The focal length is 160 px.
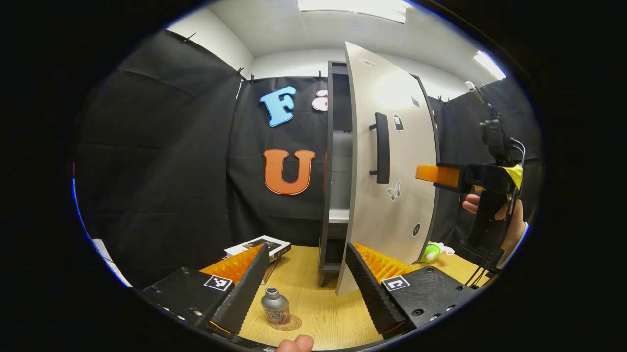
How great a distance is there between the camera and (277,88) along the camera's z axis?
101.5 centimetres

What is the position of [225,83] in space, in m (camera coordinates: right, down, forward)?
(-0.636, -0.768, 0.813)

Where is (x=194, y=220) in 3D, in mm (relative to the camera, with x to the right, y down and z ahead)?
(-664, 278, 667)

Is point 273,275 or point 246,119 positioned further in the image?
point 246,119

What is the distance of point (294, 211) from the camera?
2.853 feet

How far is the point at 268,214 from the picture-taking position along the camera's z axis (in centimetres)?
88.1

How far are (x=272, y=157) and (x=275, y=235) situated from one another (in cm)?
54.0

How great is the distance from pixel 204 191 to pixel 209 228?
253mm

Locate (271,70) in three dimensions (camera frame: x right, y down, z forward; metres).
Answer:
(-0.388, -1.150, 1.121)

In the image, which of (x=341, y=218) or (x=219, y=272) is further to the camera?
(x=341, y=218)

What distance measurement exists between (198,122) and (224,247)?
0.90 metres

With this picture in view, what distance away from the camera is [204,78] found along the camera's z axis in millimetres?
643

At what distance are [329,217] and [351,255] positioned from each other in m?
0.29

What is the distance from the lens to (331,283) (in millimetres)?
463

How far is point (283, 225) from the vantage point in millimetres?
872

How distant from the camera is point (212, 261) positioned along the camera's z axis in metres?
0.70

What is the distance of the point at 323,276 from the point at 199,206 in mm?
763

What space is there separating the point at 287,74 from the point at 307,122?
0.68 m

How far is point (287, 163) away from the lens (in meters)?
0.91

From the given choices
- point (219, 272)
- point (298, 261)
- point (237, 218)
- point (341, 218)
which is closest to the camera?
point (219, 272)

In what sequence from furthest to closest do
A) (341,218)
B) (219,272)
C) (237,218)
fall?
1. (237,218)
2. (341,218)
3. (219,272)

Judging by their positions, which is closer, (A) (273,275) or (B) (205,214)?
(A) (273,275)

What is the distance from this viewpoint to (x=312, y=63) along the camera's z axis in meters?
1.09
